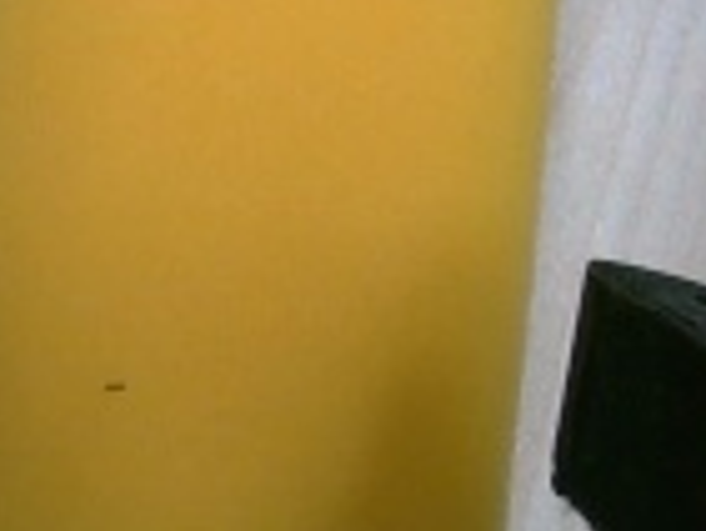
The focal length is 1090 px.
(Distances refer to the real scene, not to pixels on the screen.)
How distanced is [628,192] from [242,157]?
0.221 ft

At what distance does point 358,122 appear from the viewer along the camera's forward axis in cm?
12.6

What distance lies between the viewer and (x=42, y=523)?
110 mm

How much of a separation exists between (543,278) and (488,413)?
4.3 cm

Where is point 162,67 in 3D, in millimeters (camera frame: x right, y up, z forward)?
(-22, 22, 122)

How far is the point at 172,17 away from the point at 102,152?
1.8cm

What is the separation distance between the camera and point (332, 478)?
11.8cm

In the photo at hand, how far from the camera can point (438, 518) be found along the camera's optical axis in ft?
0.393

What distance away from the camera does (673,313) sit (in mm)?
94

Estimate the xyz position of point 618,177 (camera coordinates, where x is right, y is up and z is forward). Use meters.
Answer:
(0.036, 0.012, 0.168)

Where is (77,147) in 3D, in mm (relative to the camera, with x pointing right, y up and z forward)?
(-31, 13, 118)

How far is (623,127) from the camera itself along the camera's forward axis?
0.169m

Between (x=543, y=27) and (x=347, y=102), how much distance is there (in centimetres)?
2.5

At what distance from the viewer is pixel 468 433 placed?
12.2 centimetres

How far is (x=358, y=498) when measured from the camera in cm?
11.8

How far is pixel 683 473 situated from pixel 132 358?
5.4cm

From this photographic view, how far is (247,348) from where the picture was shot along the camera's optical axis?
0.388ft
